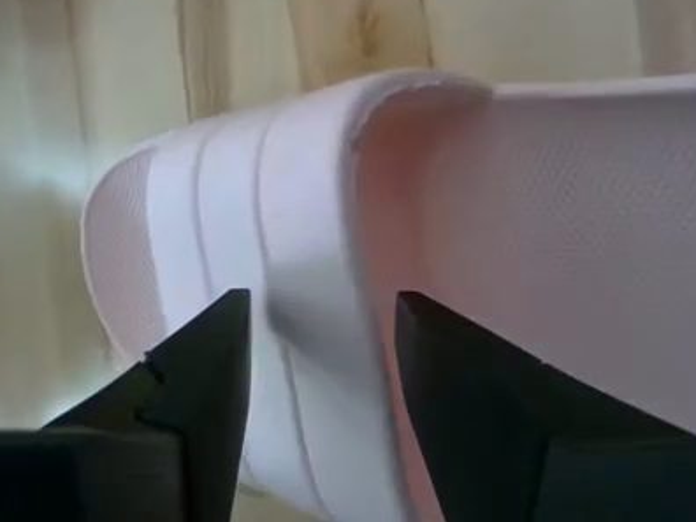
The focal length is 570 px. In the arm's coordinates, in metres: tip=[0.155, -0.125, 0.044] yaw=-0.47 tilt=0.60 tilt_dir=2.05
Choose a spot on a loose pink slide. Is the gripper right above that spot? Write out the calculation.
Loose pink slide: at (496, 227)
Where the gripper would land: (329, 312)
Error right in the picture ≈ 0.024 m
Error up in the picture ≈ 0.015 m
Picture right, in the arm's axes = (cos(yaw), sin(yaw)) = (cos(-0.47), sin(-0.47)) = (0.892, -0.453)
Picture up, in the arm's axes = (-sin(yaw), cos(yaw)) = (0.453, 0.892)
Move = error right × picture right + error up × picture up = 0.024 × (0.892, -0.453) + 0.015 × (0.453, 0.892) = (0.028, 0.003) m
New position = tip + move = (0.155, -0.125) + (0.028, 0.003) = (0.183, -0.122) m
Distance to move = √(0.028² + 0.003²) = 0.028 m
Lined up (within 0.02 m)? 0.028 ≥ 0.02, so no
